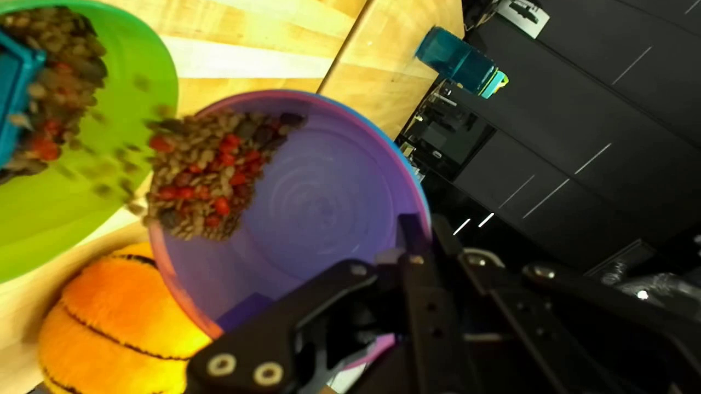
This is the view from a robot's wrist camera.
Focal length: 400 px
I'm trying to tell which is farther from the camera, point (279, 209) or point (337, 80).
Point (337, 80).
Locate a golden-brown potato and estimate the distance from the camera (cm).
I don't see a golden-brown potato.
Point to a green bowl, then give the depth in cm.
(55, 219), 18.5 centimetres
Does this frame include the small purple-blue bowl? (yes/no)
Yes.
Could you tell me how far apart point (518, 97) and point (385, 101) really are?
440.3 centimetres.
